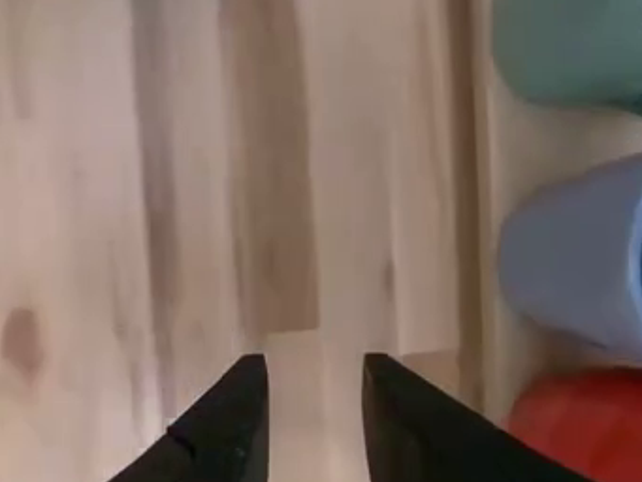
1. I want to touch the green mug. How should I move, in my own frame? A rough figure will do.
Roughly 11 centimeters to the right, 7 centimeters up and 12 centimeters forward.
